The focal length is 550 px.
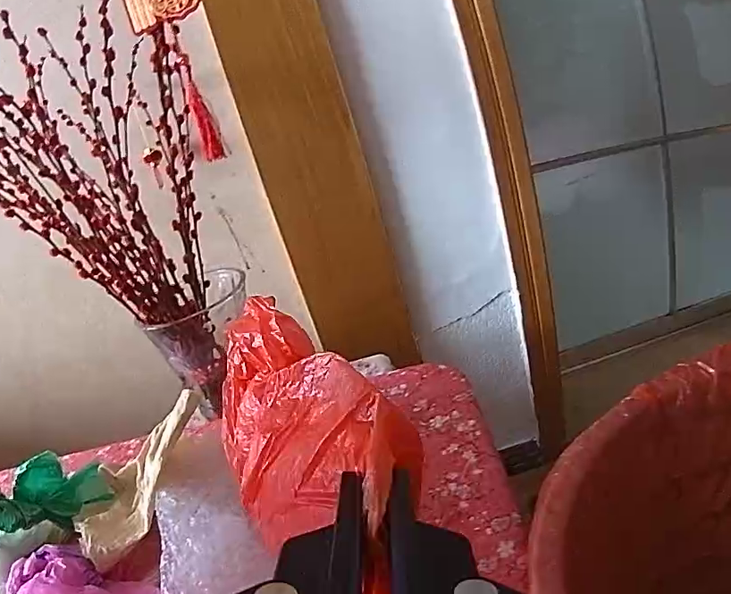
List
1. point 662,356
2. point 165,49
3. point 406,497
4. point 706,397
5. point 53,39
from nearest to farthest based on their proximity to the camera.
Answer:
point 406,497 < point 706,397 < point 165,49 < point 53,39 < point 662,356

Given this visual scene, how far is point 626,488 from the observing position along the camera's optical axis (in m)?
0.279

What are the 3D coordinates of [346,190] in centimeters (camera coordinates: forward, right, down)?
(86.3, -3.0, -16.9)

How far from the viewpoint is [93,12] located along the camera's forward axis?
0.717 metres

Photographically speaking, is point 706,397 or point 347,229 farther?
point 347,229

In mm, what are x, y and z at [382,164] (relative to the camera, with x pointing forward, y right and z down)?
(873, 27, -214)

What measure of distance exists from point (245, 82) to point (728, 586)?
0.860 meters

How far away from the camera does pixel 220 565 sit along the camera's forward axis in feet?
0.764

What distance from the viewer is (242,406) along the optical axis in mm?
161

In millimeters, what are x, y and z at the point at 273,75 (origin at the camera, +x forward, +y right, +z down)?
(780, -138, -336)

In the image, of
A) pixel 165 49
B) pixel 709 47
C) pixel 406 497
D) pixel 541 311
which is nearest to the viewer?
pixel 406 497

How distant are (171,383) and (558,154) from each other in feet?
3.202

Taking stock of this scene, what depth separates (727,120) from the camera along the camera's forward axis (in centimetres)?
118.4

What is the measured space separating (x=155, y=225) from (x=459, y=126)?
20.51 inches

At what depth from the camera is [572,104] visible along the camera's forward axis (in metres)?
1.157

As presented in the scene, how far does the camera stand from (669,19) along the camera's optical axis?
1074 millimetres

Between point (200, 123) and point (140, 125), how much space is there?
48.2 centimetres

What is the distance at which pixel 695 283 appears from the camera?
1.379m

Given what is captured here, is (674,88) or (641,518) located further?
(674,88)

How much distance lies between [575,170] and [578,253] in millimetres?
215

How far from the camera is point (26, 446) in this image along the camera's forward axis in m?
1.023

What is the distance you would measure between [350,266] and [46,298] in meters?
0.568

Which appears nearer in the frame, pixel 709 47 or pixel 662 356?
pixel 709 47
